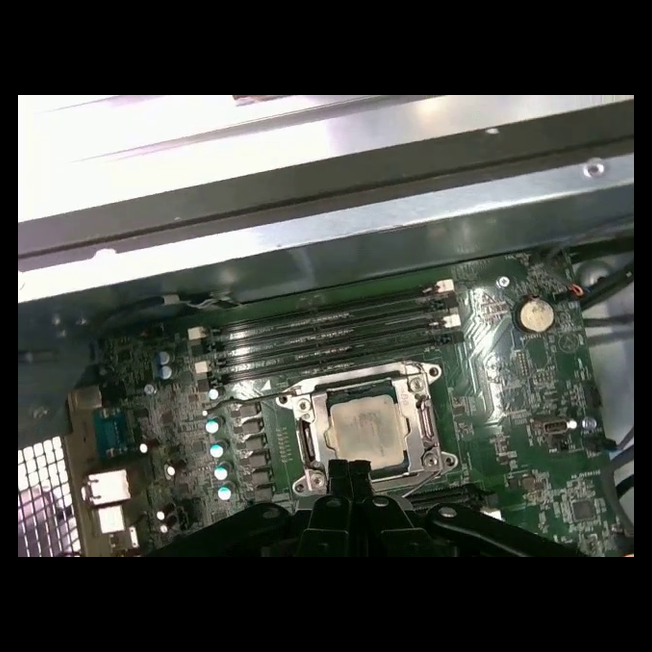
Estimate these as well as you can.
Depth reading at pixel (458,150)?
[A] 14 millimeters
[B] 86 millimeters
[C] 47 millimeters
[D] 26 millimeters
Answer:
[B] 86 millimeters
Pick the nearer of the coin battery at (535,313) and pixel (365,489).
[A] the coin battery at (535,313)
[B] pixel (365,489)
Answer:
[B] pixel (365,489)
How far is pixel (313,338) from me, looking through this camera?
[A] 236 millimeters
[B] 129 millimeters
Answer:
[A] 236 millimeters
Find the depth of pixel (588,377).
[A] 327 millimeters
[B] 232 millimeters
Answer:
[B] 232 millimeters
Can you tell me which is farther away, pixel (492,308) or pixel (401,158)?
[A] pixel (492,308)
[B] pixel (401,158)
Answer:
[A] pixel (492,308)
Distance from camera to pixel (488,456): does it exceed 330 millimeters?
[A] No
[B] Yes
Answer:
[A] No
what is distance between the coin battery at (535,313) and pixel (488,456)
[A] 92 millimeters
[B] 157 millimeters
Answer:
[A] 92 millimeters
